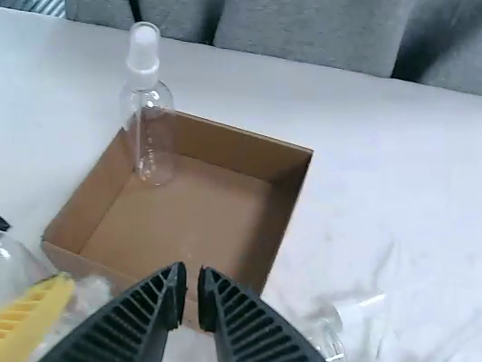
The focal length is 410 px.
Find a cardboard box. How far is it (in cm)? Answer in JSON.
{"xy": [186, 213], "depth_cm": 35.1}
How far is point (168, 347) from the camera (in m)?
0.292
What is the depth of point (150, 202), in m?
0.356
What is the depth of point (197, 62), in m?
0.453
